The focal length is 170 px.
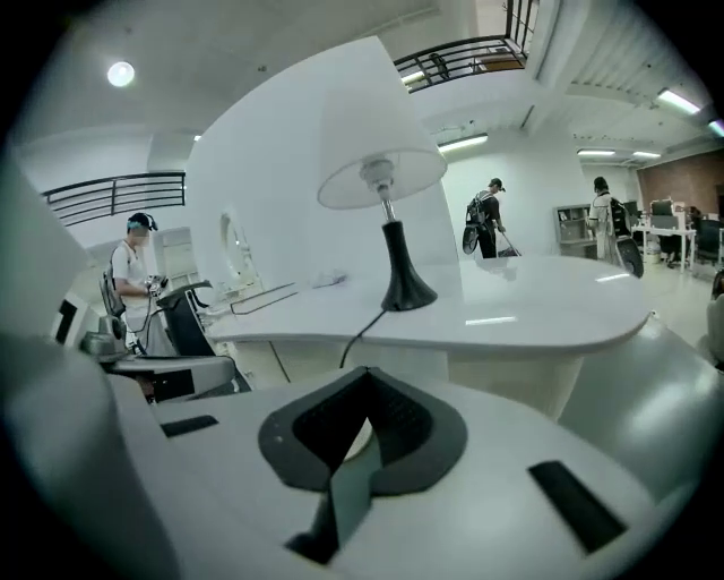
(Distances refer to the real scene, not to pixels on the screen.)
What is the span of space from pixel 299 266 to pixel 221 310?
607 mm

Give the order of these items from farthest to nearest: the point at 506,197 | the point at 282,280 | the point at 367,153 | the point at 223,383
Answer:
the point at 506,197 > the point at 282,280 > the point at 367,153 > the point at 223,383

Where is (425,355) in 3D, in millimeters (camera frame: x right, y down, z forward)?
(65, 78, 177)

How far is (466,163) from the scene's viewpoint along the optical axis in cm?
243.5

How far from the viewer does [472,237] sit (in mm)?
2171

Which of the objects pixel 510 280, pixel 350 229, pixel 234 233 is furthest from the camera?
pixel 234 233

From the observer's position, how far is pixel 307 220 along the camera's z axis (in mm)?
877

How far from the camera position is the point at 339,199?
0.900 ft

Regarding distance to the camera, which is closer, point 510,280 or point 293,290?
point 510,280

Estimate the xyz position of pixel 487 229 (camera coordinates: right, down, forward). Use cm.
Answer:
(173.8, -80.7, 212.4)

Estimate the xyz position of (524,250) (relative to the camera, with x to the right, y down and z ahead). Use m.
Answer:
(2.782, -0.604, 2.369)

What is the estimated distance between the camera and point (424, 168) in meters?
0.219

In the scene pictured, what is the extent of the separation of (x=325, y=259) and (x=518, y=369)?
2.862ft

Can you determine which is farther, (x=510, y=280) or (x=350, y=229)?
(x=350, y=229)

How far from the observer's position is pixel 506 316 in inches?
6.26

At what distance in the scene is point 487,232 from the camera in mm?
2144

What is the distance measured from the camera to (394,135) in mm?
162

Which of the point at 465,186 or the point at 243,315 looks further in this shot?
the point at 465,186

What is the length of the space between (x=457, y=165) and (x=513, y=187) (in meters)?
1.059

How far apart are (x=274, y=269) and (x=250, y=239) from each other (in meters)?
0.373

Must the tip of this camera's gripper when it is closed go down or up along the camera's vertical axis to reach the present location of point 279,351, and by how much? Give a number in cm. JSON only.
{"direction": "down", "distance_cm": 14.5}

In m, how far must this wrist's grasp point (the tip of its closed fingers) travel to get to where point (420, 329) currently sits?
0.112

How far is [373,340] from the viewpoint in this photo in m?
0.205

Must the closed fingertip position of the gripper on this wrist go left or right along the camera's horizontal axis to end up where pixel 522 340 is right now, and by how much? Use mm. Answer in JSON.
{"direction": "right", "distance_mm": 144}

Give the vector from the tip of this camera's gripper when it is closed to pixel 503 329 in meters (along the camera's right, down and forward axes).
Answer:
(0.143, -0.009, 0.035)

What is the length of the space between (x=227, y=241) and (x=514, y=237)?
413.3cm

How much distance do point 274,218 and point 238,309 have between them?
66.0 centimetres
